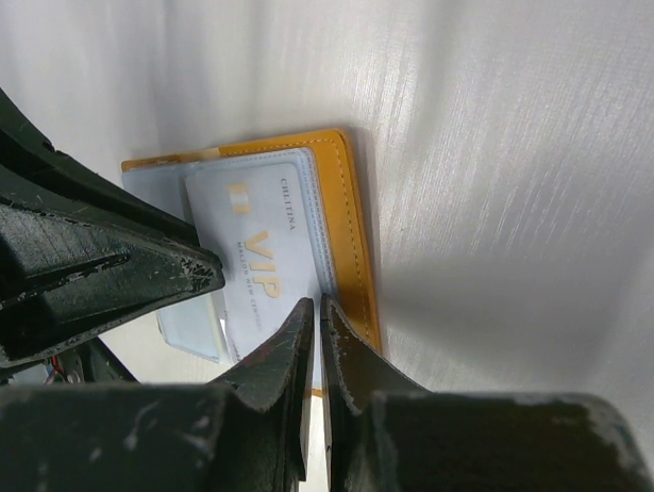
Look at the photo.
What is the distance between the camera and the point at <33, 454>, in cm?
3.0cm

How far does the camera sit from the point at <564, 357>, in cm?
10.4cm

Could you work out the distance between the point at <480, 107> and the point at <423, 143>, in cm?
1.8cm

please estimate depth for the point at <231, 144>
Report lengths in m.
0.155m

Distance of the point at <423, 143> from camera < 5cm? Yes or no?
no

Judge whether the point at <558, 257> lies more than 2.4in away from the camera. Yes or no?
yes

